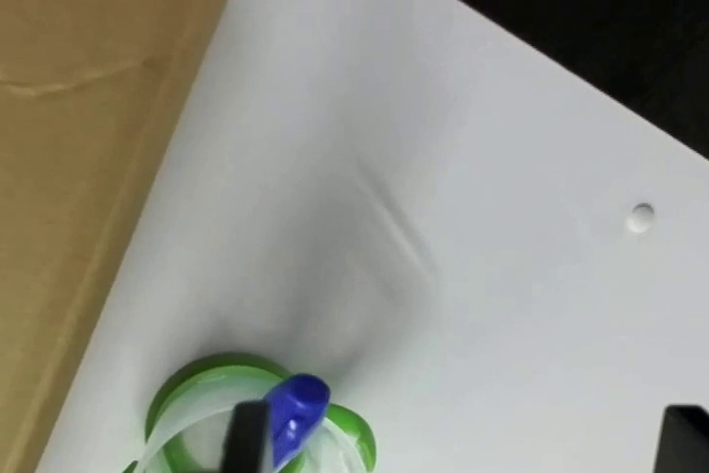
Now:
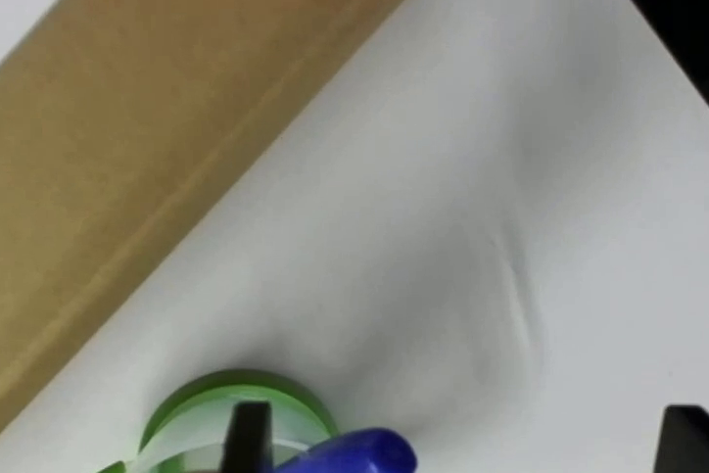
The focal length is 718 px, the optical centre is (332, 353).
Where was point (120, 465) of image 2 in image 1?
[134, 464]
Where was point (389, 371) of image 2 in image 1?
[317, 319]
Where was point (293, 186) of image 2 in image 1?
[186, 203]
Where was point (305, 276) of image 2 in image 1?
[223, 269]
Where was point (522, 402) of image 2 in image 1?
[431, 305]
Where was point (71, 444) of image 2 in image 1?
[92, 460]
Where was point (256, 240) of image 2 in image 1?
[174, 255]
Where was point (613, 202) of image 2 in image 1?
[445, 124]
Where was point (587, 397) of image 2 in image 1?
[482, 283]
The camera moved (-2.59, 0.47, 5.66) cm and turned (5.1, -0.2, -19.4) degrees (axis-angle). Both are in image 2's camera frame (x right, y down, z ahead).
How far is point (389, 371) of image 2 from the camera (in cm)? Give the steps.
Same point in image 1: (317, 319)
Lens distortion: small
Corrected for the turn = (317, 319) rotated by (-5.1, 0.2, 19.4) degrees = (321, 379)
Parallax in x = 321 − 389 = -68 px
Pixels from centre = 321 − 332 = -11 px
Depth = (focal length × move right − pixels from centre × move ahead) / parallax = (718 × (-2.59) − (-11) × 5.66) / (-68) = (-1859.62 − (-62.26)) / (-68) = -1797.36 / (-68) = 26.4 cm
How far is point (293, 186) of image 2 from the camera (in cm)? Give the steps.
Same point in image 1: (186, 203)
Lens distortion: small
Corrected for the turn = (186, 203) rotated by (-5.1, 0.2, 19.4) degrees = (238, 229)
Parallax in x = 238 − 293 = -55 px
Pixels from centre = 238 − 332 = -94 px
Depth = (focal length × move right − pixels from centre × move ahead) / parallax = (718 × (-2.59) − (-94) × 5.66) / (-55) = (-1859.62 − (-532.04)) / (-55) = -1327.58 / (-55) = 24.1 cm
